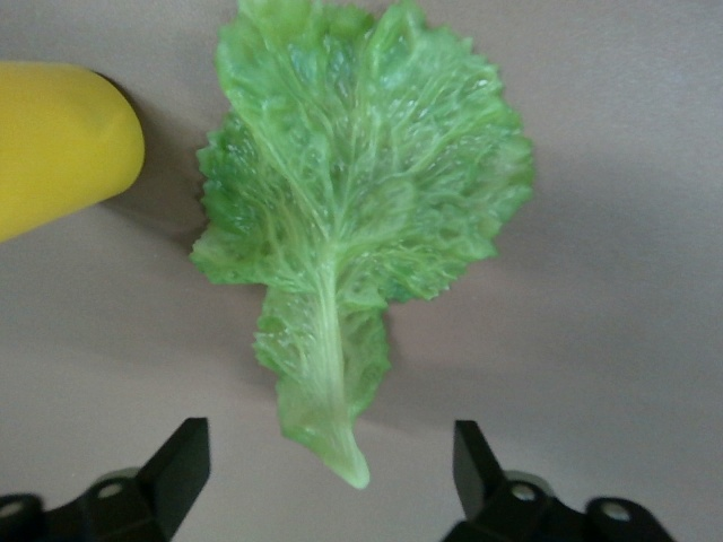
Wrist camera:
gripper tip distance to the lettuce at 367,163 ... 9.9 cm
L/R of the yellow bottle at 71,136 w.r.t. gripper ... left
